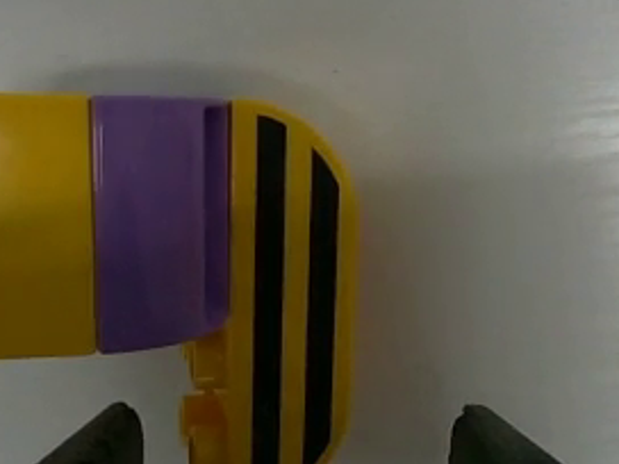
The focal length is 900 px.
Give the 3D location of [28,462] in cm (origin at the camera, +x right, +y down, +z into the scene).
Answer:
(-5.7, 4.7, 17.9)

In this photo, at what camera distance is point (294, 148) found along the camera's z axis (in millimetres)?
126

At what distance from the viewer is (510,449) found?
0.12 metres

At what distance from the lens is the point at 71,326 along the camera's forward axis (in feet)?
0.35

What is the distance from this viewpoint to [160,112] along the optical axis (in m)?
0.11

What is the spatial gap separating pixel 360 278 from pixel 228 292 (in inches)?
1.66

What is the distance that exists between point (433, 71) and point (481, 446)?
0.07 meters

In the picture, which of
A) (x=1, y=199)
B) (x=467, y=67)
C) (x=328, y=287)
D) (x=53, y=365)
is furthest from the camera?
(x=53, y=365)

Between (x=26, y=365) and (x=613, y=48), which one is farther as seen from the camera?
(x=26, y=365)

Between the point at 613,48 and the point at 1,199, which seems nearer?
the point at 1,199

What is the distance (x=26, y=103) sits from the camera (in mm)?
104

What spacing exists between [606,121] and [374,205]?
0.04m

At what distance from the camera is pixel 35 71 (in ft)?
0.55

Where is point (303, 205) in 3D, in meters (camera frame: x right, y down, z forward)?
(-0.001, -0.004, 0.127)

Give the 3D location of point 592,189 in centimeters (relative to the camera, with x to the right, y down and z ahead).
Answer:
(4.8, -0.7, 15.2)

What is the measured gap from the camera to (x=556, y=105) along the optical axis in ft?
0.49

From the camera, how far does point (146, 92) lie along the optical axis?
163 millimetres

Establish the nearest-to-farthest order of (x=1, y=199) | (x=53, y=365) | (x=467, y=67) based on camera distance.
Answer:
(x=1, y=199) → (x=467, y=67) → (x=53, y=365)

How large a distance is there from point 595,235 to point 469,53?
3.7 centimetres

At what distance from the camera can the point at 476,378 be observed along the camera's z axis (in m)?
0.16

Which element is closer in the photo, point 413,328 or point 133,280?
point 133,280

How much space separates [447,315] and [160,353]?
55mm
